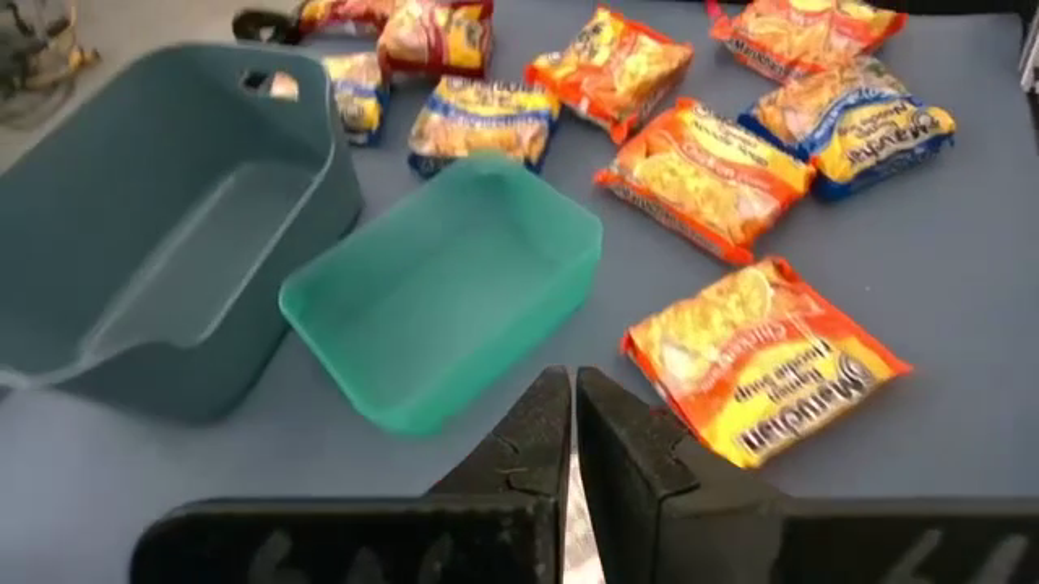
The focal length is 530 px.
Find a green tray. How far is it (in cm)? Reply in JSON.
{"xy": [434, 297], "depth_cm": 39.8}
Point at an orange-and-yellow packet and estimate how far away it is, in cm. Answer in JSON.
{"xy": [758, 362], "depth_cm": 31.1}
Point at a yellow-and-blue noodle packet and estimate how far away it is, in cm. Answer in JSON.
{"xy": [495, 115], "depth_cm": 45.7}
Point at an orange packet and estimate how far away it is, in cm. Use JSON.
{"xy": [622, 64], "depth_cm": 46.7}
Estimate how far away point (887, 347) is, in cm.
33.7
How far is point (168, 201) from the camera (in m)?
0.442
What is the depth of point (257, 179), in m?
0.483
